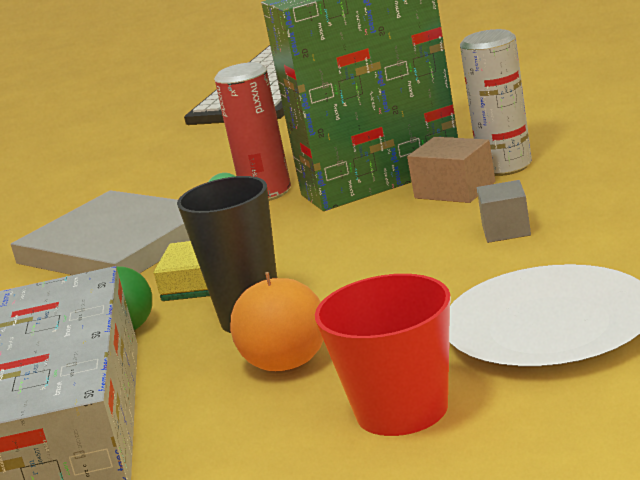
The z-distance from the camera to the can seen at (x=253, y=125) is 1.3 m.
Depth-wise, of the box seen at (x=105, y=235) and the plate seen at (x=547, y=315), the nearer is the plate.
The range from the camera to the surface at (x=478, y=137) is 1.2 m.
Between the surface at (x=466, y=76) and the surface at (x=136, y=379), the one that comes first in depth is the surface at (x=136, y=379).
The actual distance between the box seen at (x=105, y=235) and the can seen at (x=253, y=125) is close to 0.2 m.
